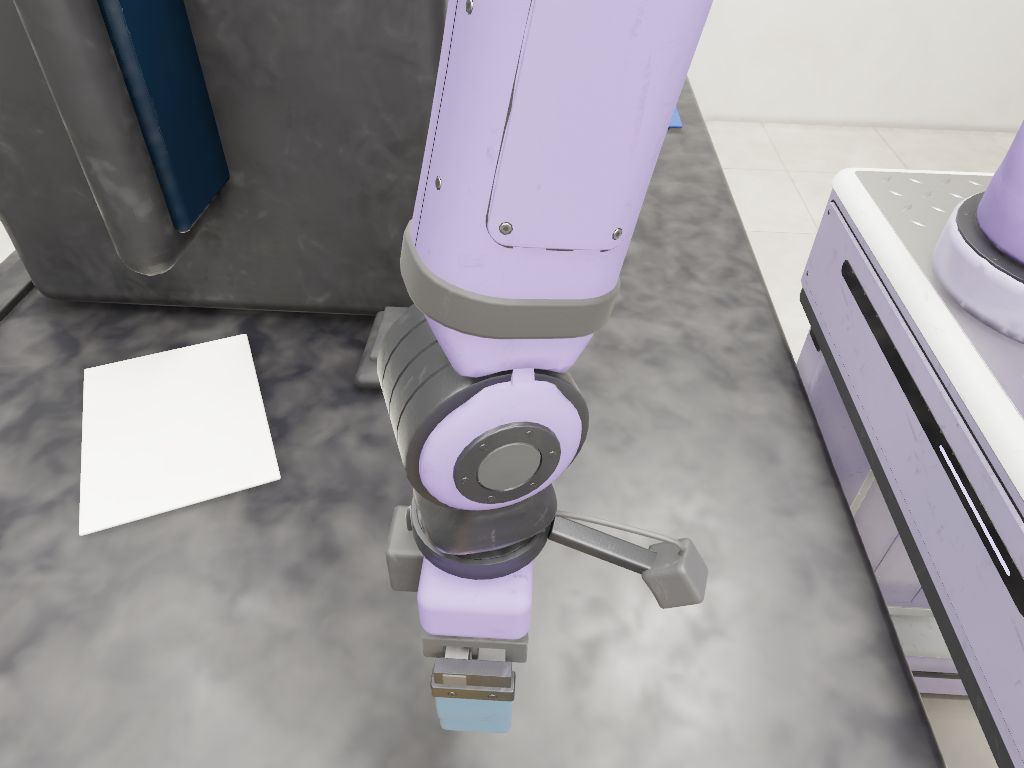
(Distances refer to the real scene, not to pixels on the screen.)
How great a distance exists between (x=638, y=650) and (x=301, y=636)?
0.799 ft

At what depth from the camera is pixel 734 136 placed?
3.097 m

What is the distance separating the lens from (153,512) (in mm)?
586

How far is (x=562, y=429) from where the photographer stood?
0.272 meters

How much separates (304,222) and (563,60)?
1.868 feet

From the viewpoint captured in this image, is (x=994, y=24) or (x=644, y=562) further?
(x=994, y=24)

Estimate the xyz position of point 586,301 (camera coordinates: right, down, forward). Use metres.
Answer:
(0.025, -0.028, 0.241)

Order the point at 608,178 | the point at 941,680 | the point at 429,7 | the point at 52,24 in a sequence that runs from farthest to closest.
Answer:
the point at 941,680, the point at 429,7, the point at 52,24, the point at 608,178

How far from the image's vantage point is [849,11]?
2899 mm

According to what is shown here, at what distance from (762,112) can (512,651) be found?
10.981 ft

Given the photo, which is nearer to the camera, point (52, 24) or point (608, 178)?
point (608, 178)

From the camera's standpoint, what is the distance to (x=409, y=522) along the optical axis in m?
0.359

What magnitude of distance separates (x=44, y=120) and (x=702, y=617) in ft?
2.356

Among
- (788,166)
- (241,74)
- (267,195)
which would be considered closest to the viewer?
(241,74)

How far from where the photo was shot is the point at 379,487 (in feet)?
2.018

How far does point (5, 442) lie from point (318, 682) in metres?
0.397

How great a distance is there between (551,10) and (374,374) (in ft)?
1.795

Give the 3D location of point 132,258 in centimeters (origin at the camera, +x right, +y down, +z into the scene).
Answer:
(-31.7, -10.5, 59.0)

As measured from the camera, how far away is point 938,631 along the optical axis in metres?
1.144

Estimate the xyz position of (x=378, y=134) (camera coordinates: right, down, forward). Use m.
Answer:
(-0.121, -0.226, 0.640)

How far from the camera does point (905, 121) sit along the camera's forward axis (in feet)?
10.441

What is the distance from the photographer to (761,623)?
525 mm

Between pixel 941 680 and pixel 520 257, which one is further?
pixel 941 680
